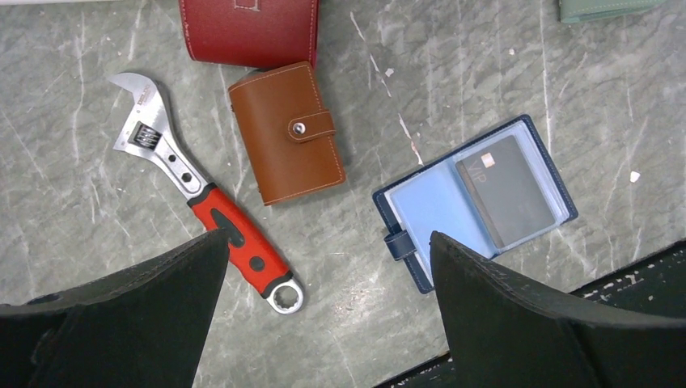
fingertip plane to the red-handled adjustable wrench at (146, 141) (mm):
143
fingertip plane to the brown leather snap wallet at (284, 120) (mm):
145
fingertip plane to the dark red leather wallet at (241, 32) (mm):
189
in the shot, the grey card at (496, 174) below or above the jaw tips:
above
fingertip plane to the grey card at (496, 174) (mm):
123
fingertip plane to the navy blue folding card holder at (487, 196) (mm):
110
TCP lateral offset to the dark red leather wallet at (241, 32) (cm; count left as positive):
+7.4
